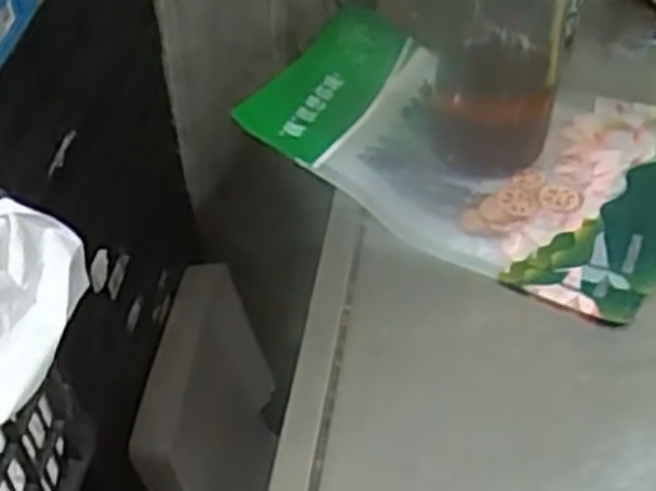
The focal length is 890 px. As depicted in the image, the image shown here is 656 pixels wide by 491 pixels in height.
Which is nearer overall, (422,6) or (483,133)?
(483,133)

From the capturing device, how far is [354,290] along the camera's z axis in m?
0.57

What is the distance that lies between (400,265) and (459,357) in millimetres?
84

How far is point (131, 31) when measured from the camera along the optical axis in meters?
0.78

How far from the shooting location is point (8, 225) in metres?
0.55

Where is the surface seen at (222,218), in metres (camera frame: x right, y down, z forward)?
(-0.133, -0.034, 1.123)

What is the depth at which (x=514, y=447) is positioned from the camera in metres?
0.49

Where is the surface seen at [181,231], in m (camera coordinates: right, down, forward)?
(-0.178, -0.016, 1.081)

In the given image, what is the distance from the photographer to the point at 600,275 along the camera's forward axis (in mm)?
575

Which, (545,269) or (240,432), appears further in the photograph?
(240,432)

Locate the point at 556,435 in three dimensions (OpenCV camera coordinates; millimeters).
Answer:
(125, 105, 492)

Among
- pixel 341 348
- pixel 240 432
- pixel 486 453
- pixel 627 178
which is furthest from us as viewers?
pixel 240 432

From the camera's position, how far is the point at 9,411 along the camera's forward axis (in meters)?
0.48

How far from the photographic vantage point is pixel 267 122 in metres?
0.62

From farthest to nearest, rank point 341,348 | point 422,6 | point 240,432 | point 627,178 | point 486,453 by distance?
1. point 240,432
2. point 422,6
3. point 627,178
4. point 341,348
5. point 486,453

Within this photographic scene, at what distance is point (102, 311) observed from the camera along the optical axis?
845mm

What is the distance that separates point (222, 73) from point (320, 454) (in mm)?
592

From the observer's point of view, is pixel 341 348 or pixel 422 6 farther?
pixel 422 6

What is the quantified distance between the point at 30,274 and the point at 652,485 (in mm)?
380

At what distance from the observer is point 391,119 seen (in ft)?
2.21

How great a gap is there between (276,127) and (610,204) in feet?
0.77

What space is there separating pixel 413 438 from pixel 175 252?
61.3 centimetres

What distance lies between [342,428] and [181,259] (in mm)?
622
